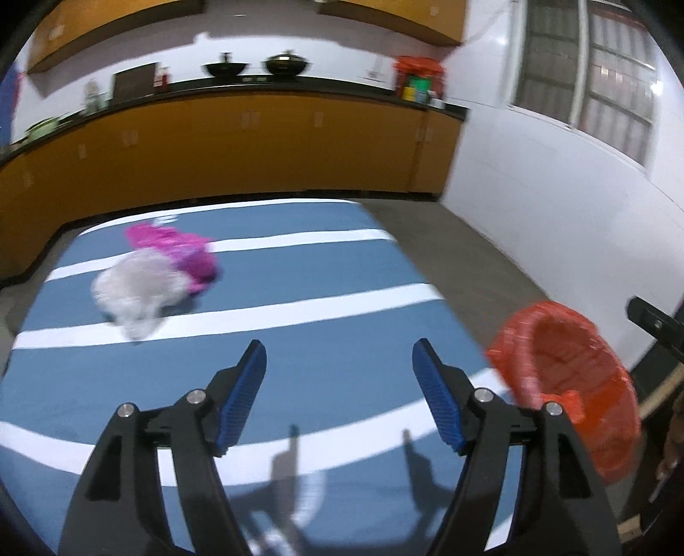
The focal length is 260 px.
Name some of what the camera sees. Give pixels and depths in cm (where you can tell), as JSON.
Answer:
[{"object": "orange bag", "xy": [569, 385]}, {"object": "crumpled pink wrapper", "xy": [180, 252], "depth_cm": 22.9}, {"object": "white wall", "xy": [535, 205], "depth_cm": 123.1}, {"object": "white plastic bag", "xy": [137, 291], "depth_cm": 18.5}]

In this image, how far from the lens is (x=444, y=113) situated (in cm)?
154.7

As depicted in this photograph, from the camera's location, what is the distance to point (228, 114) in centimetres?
117.7

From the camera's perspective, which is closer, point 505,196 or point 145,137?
point 145,137

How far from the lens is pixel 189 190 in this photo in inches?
53.95

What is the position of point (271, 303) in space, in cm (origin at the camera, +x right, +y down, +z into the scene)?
(-6.8, 2.3, 25.1)

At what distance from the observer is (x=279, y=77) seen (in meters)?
1.31

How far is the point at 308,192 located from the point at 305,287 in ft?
5.13

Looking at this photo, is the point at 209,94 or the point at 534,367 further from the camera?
the point at 209,94

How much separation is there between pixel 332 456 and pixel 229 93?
161.7 cm

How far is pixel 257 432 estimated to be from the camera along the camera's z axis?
0.15 m

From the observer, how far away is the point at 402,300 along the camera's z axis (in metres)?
0.28

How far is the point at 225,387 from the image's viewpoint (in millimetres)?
76

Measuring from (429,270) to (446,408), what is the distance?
4.061 feet

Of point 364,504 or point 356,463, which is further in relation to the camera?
point 356,463

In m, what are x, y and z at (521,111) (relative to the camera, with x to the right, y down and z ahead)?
(1.183, -1.098, 1.142)

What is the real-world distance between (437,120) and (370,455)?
202.8 cm

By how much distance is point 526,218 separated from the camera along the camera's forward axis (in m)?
1.31
